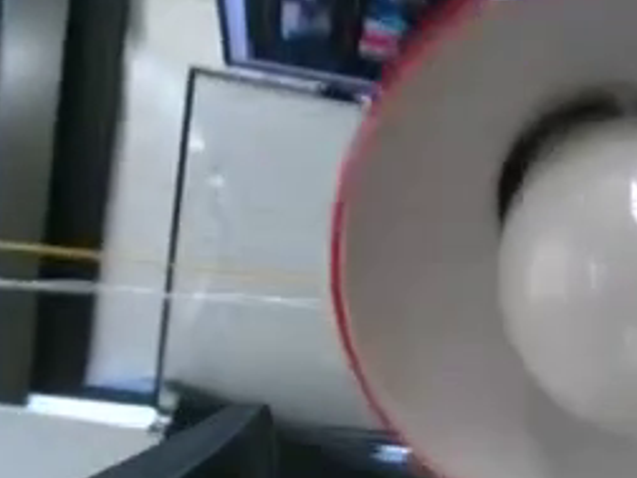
Does the spot at pixel [352, 6] lie farther from the camera than the spot at pixel [339, 107]?
no

How far is the spot at pixel [122, 307] from me, looking through this camera (metres)?
roughly 3.20 meters

dist the spot at pixel [122, 307] to the spot at pixel [352, 6] (metres)?
roughly 2.28 meters

Say the depth of the spot at pixel [130, 266]. Answer in metres.
roughly 3.18 meters

Depth to the spot at pixel [198, 18], please. Answer in metres.
roughly 3.07 meters

Tell me how far into the scene the spot at pixel [77, 456] sits, measured from the camera. Answer in metres.
roughly 3.16 meters

what is distance of the spot at pixel [97, 8] to the camera
Answer in metres.
roughly 3.08 meters

Between the spot at pixel [130, 266] and the spot at pixel [198, 18], what's the distance (metres)?
roughly 0.91 meters

